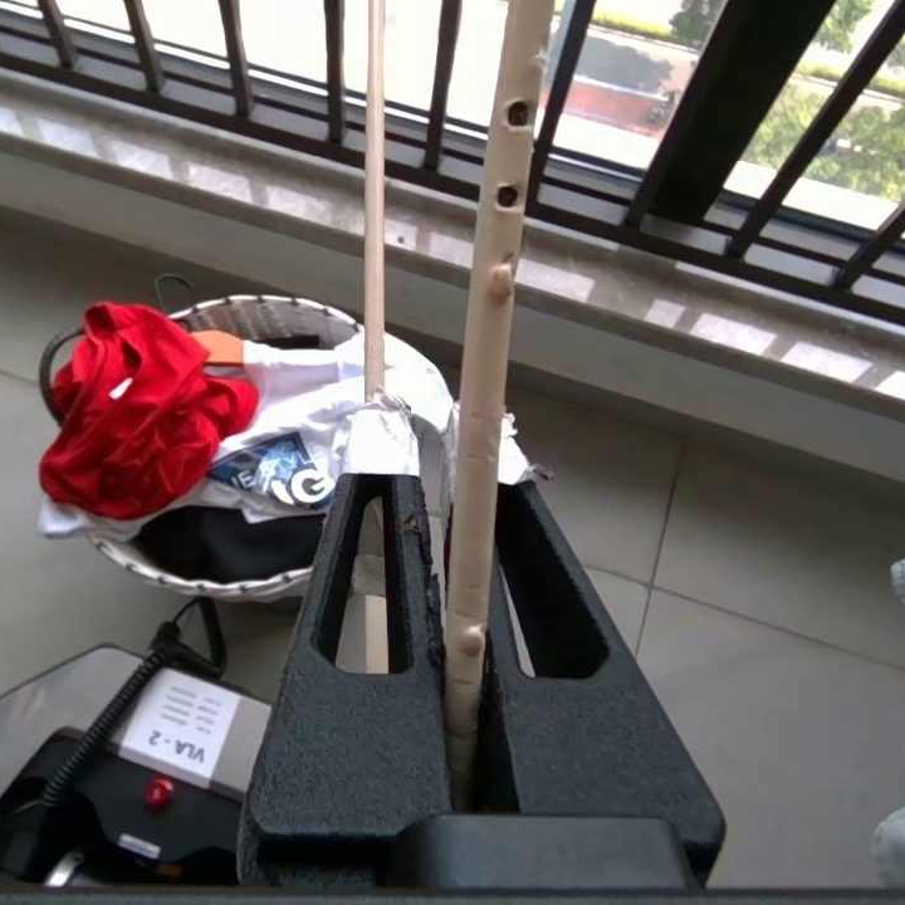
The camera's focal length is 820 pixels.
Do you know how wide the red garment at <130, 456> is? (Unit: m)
Roughly 0.186 m
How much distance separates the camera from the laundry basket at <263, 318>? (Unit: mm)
Roughly 967 mm
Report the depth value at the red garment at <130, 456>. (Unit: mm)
Roughly 794 mm
